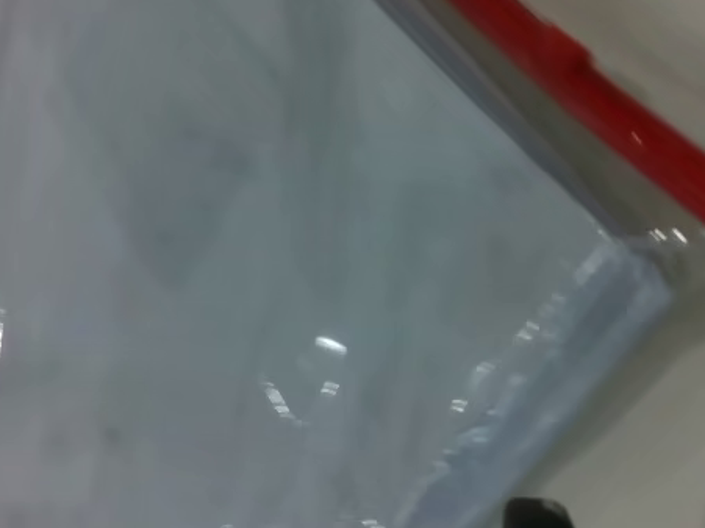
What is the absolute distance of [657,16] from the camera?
19.9 cm

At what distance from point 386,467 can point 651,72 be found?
0.335ft

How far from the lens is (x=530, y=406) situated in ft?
0.651

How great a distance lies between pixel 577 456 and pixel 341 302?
0.069m

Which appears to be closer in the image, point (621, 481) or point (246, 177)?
point (621, 481)

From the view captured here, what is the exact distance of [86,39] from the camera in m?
0.306

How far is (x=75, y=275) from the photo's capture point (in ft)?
0.950

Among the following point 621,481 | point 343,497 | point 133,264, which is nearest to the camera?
point 621,481

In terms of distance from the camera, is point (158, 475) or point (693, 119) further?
point (158, 475)

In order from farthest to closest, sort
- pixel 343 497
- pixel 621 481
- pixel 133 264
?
pixel 133 264
pixel 343 497
pixel 621 481

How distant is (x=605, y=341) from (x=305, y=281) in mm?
78

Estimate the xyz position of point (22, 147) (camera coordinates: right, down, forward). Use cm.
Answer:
(-10.7, -3.8, 31.6)

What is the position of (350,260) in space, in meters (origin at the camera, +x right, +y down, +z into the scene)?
(0.000, -0.001, 0.231)

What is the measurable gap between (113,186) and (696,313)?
17.5 cm

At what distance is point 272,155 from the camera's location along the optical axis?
0.827ft

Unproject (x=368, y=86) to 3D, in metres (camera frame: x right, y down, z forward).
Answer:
(0.004, -0.044, 0.237)

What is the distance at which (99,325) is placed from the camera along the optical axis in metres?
0.279

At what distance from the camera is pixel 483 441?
0.662 feet

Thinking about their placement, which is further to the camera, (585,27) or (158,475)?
(158,475)

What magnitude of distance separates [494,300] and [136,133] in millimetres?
131

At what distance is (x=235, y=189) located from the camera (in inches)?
10.14

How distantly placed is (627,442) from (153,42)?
0.597ft

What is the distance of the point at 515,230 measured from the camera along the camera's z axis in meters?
0.204
